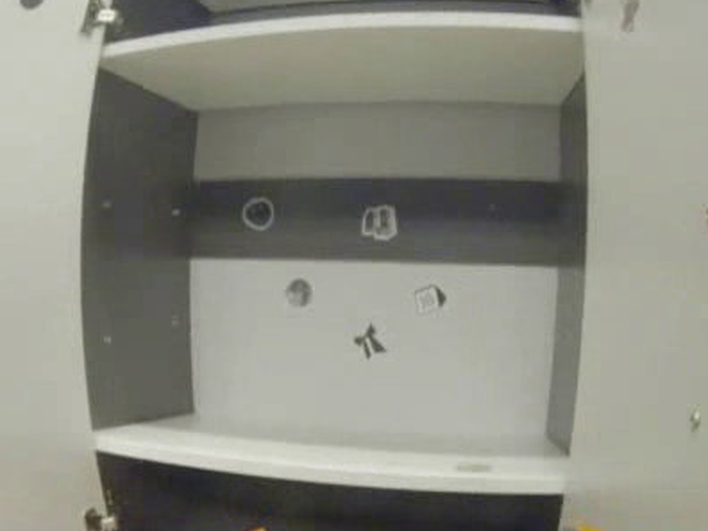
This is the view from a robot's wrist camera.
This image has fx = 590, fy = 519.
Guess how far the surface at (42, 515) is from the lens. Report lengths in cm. Approximately 41.4 centimetres
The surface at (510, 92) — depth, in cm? Approximately 66.4 centimetres
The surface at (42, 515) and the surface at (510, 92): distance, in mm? Approximately 726 millimetres
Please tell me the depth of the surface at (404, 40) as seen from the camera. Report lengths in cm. Approximately 50.3 centimetres
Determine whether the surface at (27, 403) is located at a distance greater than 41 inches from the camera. No
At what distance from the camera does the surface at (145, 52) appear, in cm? Approximately 51.2 centimetres
